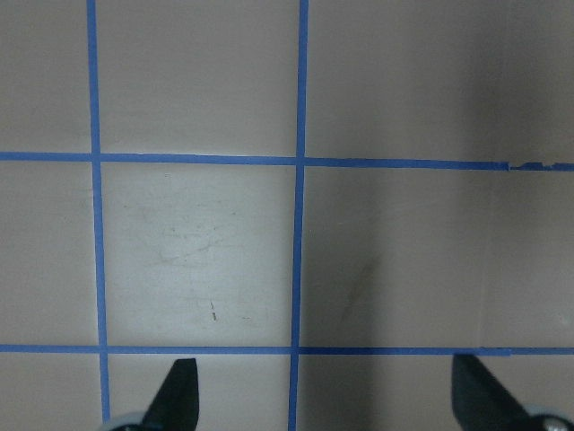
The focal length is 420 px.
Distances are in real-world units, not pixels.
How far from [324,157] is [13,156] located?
1.191 feet

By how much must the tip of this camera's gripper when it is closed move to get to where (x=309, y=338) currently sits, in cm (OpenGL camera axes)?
(1.4, -9.6, -36.8)

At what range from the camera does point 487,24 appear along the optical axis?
0.481 meters

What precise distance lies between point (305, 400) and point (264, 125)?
35.2cm

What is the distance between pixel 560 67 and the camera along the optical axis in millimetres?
492

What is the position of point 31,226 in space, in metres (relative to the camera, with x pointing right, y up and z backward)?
(-0.307, -0.011, -0.494)

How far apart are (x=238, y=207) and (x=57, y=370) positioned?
0.307 metres

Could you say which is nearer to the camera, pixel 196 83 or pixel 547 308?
pixel 196 83

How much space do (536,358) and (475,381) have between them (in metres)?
0.515

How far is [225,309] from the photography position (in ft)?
1.701

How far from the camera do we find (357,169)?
49.9cm

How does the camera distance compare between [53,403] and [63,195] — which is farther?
[53,403]

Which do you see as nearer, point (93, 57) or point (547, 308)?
point (93, 57)

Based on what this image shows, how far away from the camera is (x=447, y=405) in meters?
0.549

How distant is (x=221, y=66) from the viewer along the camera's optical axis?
47.7 centimetres

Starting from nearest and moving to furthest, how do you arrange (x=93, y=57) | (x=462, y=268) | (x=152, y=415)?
(x=152, y=415) < (x=93, y=57) < (x=462, y=268)

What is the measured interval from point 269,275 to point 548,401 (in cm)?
41.2

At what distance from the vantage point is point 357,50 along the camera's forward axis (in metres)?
0.480

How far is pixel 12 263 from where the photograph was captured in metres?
0.500

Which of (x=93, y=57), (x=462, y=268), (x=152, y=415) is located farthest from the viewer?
(x=462, y=268)

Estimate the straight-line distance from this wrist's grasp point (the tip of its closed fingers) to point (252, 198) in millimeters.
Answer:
353

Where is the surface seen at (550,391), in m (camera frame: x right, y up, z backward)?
(0.348, -0.233, -0.552)

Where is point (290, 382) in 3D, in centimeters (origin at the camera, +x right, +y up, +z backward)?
(0.1, -21.3, -53.6)

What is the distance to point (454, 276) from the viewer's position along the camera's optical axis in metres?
0.524

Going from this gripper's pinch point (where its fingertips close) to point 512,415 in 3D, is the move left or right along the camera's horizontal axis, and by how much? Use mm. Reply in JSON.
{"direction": "right", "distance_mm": 47}

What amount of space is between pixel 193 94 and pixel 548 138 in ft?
1.405

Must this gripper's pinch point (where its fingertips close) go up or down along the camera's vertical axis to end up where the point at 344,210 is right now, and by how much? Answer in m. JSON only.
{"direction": "up", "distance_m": 0.065}
